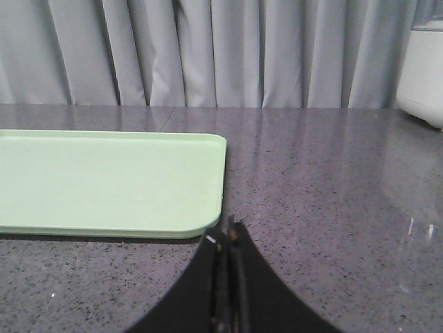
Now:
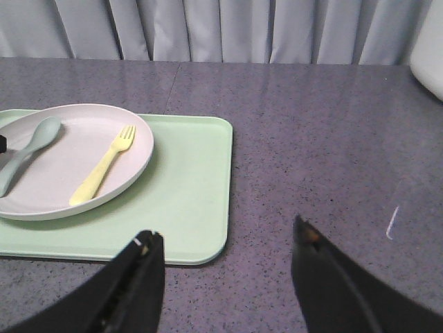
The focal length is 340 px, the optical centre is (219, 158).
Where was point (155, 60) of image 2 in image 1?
[151, 105]
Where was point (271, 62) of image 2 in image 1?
[264, 107]
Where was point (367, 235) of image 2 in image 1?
[378, 219]
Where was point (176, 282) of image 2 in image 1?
[161, 256]
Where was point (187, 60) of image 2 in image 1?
[182, 105]
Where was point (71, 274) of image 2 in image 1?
[35, 249]
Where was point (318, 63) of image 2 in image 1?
[309, 107]
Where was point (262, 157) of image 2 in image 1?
[258, 163]
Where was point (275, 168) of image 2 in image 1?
[272, 171]
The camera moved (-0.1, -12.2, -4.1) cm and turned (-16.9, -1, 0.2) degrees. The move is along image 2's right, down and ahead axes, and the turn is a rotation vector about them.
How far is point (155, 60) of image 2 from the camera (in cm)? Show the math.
Same point in image 1: (151, 105)
Lens distortion: small
Corrected for the turn = (151, 105) rotated by (16.9, 1, -0.2) degrees = (151, -5)
Shift in y = -5 - 60 = -65 px
Pixels from centre = -5 - 158 = -163 px
Depth = (focal length * move down - pixels from centre * move ahead) / shift = (340 * (-12.2) - (-163) * (-4.1)) / (-65) = (-4148 - 668.3) / (-65) = -4816.3 / (-65) = 74.1 cm
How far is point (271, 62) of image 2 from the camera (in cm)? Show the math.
Same point in image 1: (264, 107)
Lens distortion: small
Corrected for the turn = (264, 107) rotated by (16.9, 1, -0.2) degrees = (274, -4)
Shift in y = -4 - 62 = -66 px
Pixels from centre = -4 - 158 = -162 px
Depth = (focal length * move down - pixels from centre * move ahead) / shift = (340 * (-12.2) - (-162) * (-4.1)) / (-66) = (-4148 - 664.2) / (-66) = -4812.2 / (-66) = 72.9 cm
